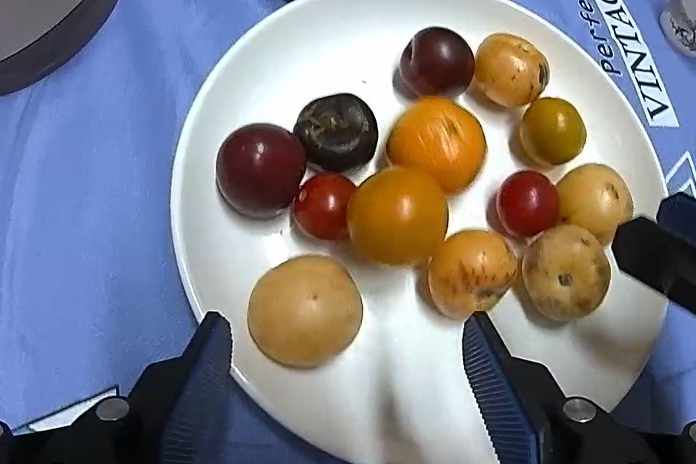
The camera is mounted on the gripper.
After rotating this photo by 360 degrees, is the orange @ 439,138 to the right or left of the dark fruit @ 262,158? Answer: right
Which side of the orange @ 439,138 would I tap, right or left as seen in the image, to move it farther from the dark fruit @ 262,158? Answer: left
